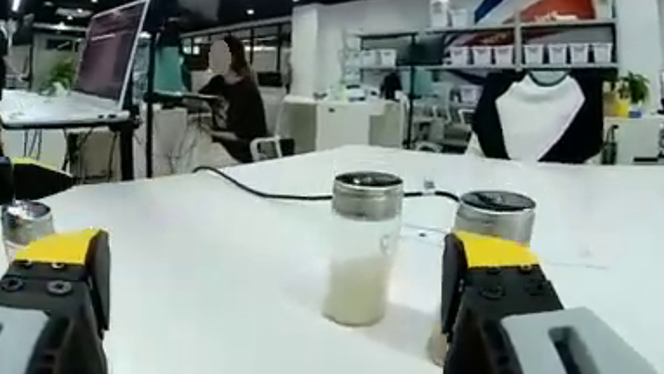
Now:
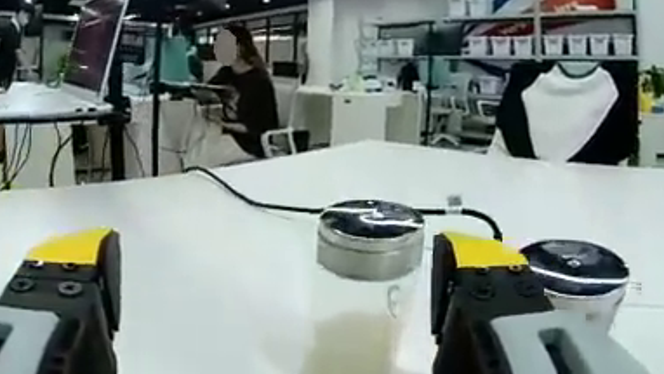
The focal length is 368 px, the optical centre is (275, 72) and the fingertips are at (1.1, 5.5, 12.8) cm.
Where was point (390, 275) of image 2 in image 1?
[382, 216]
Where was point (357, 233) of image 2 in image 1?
[359, 184]
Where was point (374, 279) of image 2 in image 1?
[371, 218]
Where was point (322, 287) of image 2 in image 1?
[334, 236]
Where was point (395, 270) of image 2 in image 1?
[385, 212]
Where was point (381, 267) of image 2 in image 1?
[376, 209]
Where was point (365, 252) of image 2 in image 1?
[364, 197]
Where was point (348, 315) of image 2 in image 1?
[353, 261]
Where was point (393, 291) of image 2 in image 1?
[385, 239]
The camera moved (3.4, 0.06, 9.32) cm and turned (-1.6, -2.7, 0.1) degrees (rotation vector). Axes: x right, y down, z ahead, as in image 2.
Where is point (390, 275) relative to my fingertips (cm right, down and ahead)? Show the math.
In image 1: (382, 216)
Lens distortion: too large to triangulate
Estimated depth ≈ 14.1 cm
Right of the camera ≈ 5.2 cm
Down from the camera ≈ 9.1 cm
Offset = (right, down, depth) − fingertips = (5.2, 9.1, 14.1) − (1.1, 5.5, 12.8) = (4.1, 3.6, 1.3) cm
Would the fingertips close on that exact spot? no
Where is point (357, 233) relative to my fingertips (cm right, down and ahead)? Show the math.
In image 1: (359, 184)
Lens distortion: too large to triangulate
Estimated depth ≈ 15.3 cm
Right of the camera ≈ 3.7 cm
Down from the camera ≈ 7.4 cm
Offset = (right, down, depth) − fingertips = (3.7, 7.4, 15.3) − (1.1, 5.5, 12.8) = (2.6, 1.9, 2.5) cm
Would the fingertips close on that exact spot? no
